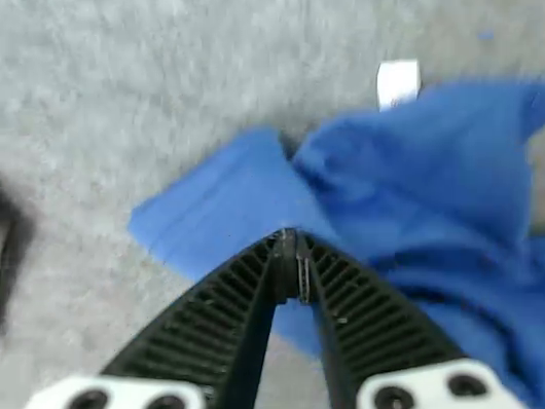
the white tag at (398, 77) measured width:
15 mm
the white tag at (398, 77) depth (from camera):
162 mm
